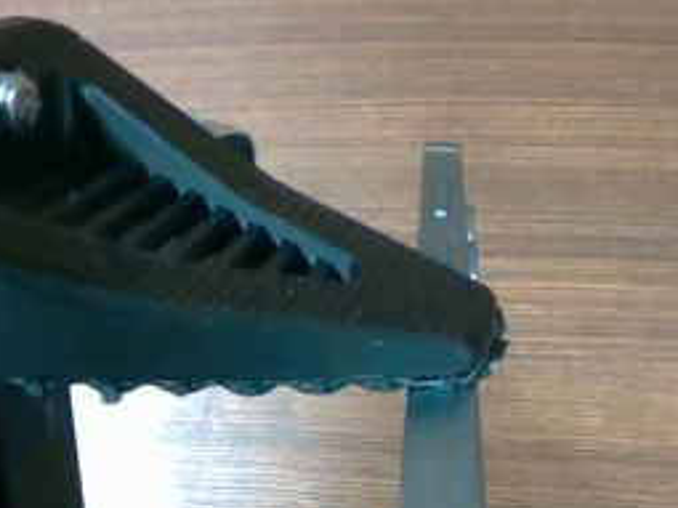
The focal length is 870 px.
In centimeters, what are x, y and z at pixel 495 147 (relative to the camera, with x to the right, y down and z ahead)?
(8.6, -5.7, 46.1)

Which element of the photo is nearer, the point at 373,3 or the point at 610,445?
the point at 610,445

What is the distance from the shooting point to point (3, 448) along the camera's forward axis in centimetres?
14.5

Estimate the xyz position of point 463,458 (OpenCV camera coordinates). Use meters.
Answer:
(0.013, 0.021, 0.087)

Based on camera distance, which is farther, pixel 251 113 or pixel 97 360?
pixel 251 113

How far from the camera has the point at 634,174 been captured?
43.8cm

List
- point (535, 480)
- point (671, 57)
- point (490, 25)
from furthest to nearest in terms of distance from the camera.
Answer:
point (490, 25) > point (671, 57) > point (535, 480)

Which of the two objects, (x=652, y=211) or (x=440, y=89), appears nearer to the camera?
(x=652, y=211)

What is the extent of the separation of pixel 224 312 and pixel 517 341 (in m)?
0.340

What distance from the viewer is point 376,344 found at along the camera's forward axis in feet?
0.296

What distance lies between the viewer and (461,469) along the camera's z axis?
0.280 ft

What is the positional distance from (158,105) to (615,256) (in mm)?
341

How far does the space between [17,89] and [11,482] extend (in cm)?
7.1

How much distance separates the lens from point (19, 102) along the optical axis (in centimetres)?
11.0

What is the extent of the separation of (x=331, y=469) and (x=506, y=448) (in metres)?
0.081

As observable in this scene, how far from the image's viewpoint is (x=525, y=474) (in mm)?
381

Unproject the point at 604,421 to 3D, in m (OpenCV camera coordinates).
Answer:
(0.122, 0.077, 0.385)

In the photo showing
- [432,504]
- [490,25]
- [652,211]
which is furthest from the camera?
[490,25]

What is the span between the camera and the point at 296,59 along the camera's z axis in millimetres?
512

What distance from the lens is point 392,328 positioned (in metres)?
0.091

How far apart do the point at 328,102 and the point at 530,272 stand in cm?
15.5

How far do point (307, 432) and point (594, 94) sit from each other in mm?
238

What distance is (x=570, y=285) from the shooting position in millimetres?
417
